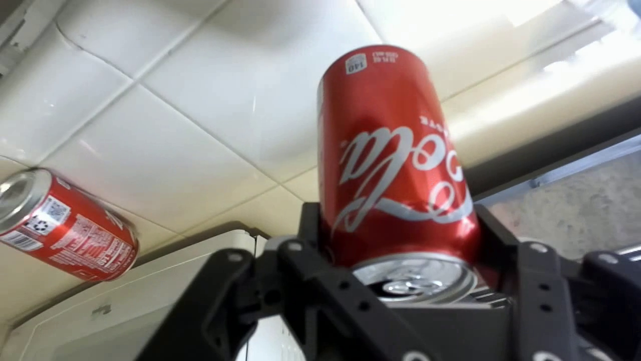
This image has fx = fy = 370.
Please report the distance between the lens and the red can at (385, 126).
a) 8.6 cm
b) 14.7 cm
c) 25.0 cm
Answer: b)
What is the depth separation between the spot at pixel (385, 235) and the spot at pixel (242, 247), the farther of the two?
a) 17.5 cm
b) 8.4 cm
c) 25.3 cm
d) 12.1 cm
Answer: c)
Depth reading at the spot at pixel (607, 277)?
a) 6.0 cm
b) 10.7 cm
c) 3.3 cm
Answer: b)
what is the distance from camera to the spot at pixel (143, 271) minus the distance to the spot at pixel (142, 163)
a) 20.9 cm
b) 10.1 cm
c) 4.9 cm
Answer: b)
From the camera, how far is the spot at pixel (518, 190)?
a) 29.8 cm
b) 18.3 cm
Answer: a)
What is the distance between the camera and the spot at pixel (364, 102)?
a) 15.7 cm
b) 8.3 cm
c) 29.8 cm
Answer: a)
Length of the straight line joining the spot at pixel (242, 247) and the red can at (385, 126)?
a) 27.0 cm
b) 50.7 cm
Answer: a)
